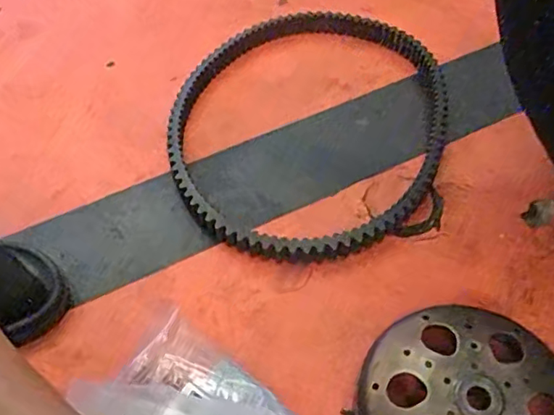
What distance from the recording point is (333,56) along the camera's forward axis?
669 mm

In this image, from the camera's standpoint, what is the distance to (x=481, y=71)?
0.590 meters

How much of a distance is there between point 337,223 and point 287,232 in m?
0.050

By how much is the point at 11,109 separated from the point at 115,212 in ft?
0.677

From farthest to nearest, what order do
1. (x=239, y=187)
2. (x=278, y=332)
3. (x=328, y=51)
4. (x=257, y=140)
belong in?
(x=328, y=51)
(x=257, y=140)
(x=239, y=187)
(x=278, y=332)

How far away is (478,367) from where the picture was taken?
0.406 m

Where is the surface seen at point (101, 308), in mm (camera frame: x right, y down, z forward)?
(-151, 87, 491)

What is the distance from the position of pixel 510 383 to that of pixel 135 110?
1.480 feet

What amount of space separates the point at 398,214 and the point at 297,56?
257mm

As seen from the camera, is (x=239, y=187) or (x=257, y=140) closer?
(x=239, y=187)

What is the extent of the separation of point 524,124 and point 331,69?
220 mm

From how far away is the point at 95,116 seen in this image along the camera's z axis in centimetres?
63.6

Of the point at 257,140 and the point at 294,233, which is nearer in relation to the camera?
the point at 294,233

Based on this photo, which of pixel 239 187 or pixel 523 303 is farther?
pixel 239 187

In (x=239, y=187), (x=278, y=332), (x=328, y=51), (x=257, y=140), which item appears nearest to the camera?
(x=278, y=332)

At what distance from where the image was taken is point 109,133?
0.607 metres

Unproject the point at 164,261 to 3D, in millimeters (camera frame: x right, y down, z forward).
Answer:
(-101, 48, 515)

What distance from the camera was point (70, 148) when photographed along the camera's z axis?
600 millimetres

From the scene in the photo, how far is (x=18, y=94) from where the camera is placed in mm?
655

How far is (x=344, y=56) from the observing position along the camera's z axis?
2.190ft

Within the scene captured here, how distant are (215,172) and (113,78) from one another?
20.6cm

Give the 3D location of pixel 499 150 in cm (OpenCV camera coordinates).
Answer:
(22.4, -5.8, 57.6)

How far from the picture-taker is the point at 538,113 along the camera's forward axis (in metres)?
0.564
